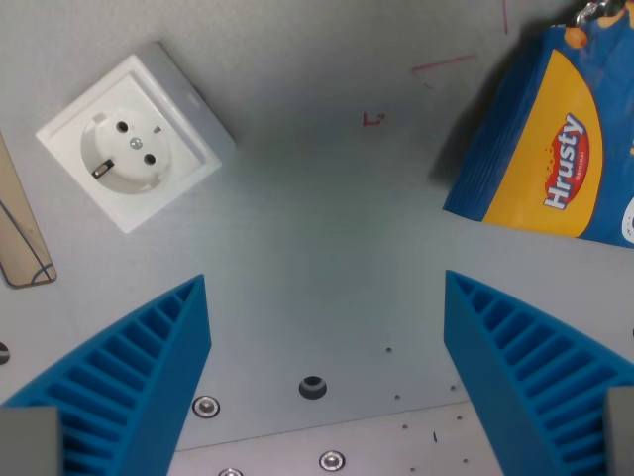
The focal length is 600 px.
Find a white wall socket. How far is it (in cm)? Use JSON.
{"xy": [140, 138], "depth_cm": 29.1}
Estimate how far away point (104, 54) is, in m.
0.303
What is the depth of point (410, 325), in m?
0.374
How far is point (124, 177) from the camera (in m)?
0.296
